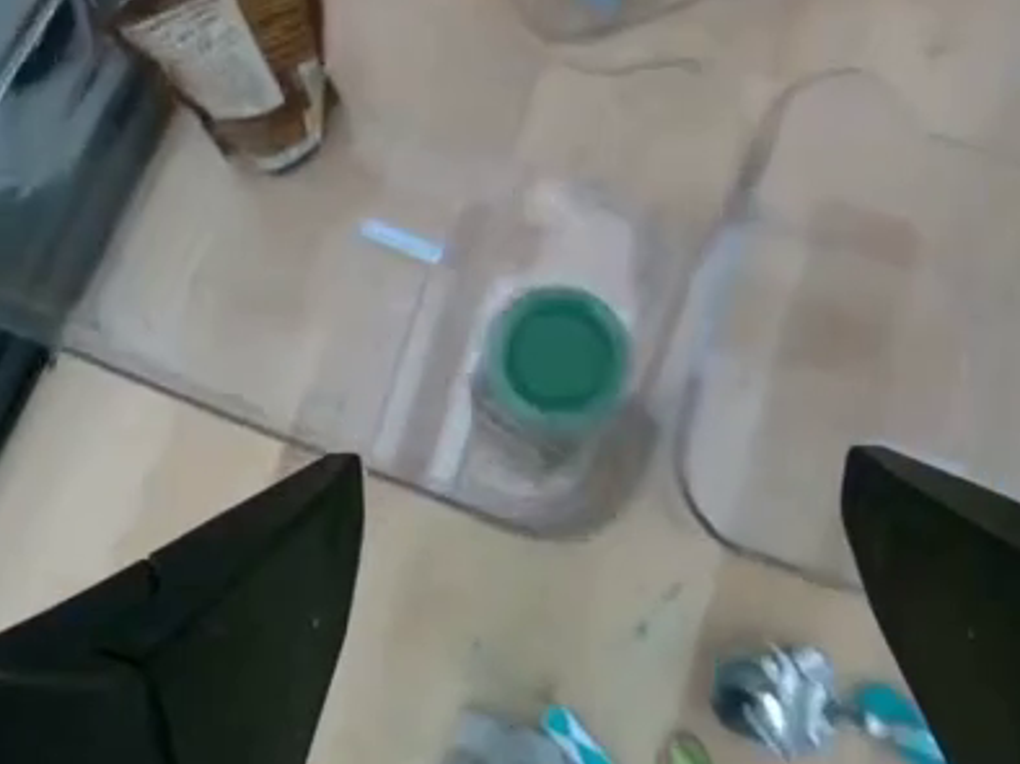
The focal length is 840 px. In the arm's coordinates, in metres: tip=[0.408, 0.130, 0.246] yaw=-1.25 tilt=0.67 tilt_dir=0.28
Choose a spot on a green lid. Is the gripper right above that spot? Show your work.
Green lid: pixel (560, 361)
Where the gripper would land: (531, 565)
Error right in the picture ≈ 0.005 m
Error up in the picture ≈ 0.052 m
Picture right, in the arm's axes = (cos(yaw), sin(yaw)) = (cos(-1.25), sin(-1.25)) = (0.315, -0.949)
Picture up, in the arm's axes = (-sin(yaw), cos(yaw)) = (0.949, 0.315)
Move = error right × picture right + error up × picture up = 0.005 × (0.315, -0.949) + 0.052 × (0.949, 0.315) = (0.051, 0.012) m
Goal = tip + move = (0.408, 0.130) + (0.051, 0.012) = (0.459, 0.142) m
Distance to move = √(0.051² + 0.012²) = 0.052 m
Lined up (within 0.02 m)? 0.052 ≥ 0.02, so no
